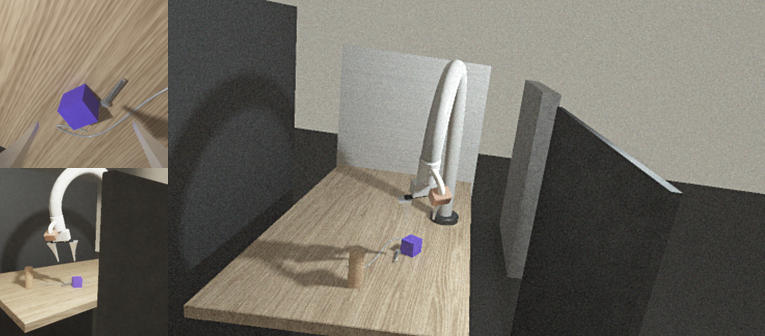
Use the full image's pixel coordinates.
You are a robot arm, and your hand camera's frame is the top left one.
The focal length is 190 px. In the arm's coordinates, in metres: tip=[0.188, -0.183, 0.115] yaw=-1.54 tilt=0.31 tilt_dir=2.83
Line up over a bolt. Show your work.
Bolt: at (112, 93)
Spot straight below the gripper: (95, 54)
Gap right in the picture ≈ 0.025 m
Gap up in the picture ≈ -0.052 m
Picture right, in the arm's axes = (cos(yaw), sin(yaw)) = (cos(-1.54), sin(-1.54)) = (0.031, -1.000)
Picture up, in the arm's axes = (-sin(yaw), cos(yaw)) = (1.000, 0.031)
Move = gap right × picture right + gap up × picture up = 0.025 × (0.031, -1.000) + (-0.052) × (1.000, 0.031) = (-0.051, -0.027) m
New position = tip + move = (0.188, -0.183) + (-0.051, -0.027) = (0.137, -0.210) m
Length of the move = √((-0.051)² + (-0.027)²) = 0.058 m
Lined up before moving (within 0.02 m)? 0.058 ≥ 0.02, so no
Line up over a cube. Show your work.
Cube: at (79, 107)
Spot straight below the gripper: (95, 54)
Gap right in the picture ≈ -0.017 m
Gap up in the picture ≈ -0.056 m
Picture right, in the arm's axes = (cos(yaw), sin(yaw)) = (cos(-1.54), sin(-1.54)) = (0.031, -1.000)
Picture up, in the arm's axes = (-sin(yaw), cos(yaw)) = (1.000, 0.031)
Move = gap right × picture right + gap up × picture up = -0.017 × (0.031, -1.000) + (-0.056) × (1.000, 0.031) = (-0.057, 0.015) m
New position = tip + move = (0.188, -0.183) + (-0.057, 0.015) = (0.131, -0.168) m
Length of the move = √((-0.057)² + 0.015²) = 0.059 m
Lined up before moving (within 0.02 m)? 0.059 ≥ 0.02, so no
